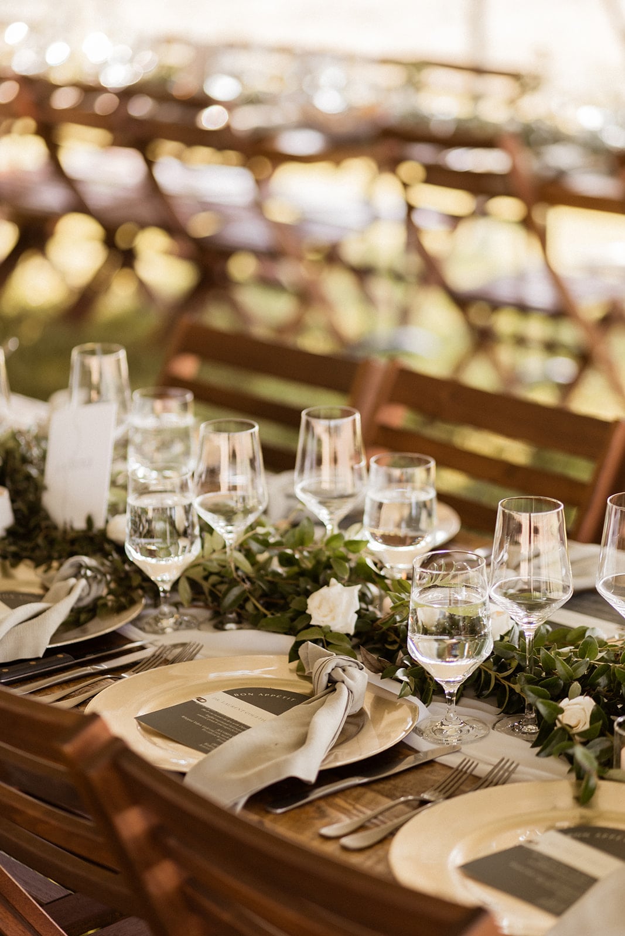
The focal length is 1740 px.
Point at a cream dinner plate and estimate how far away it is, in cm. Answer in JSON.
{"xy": [238, 676], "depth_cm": 169.0}
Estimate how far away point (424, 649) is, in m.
1.543
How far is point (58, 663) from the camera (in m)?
1.730
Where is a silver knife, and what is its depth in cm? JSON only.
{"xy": [359, 778], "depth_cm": 149.6}
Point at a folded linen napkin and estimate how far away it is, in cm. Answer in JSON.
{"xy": [286, 735], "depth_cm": 152.2}
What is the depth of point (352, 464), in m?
1.995
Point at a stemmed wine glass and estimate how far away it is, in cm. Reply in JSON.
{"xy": [529, 578], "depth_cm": 162.8}
